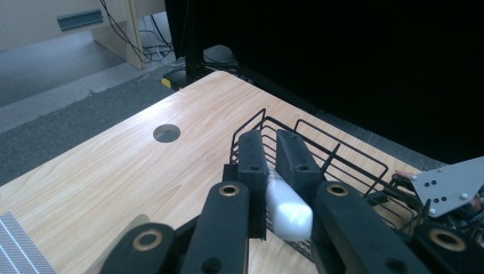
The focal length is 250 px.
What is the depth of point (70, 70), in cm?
157.8
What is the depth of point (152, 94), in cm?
150.3
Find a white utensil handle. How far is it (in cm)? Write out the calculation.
Pixel: (288, 210)
Endpoints: (266, 203), (306, 203)
Span in the image = 306 - 266 = 40 px
True span ≈ 1.2 cm
Depth = focal length · true span / span in the image = 250 · 1.2 / 40 = 7.5 cm
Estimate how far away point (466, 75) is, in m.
1.006
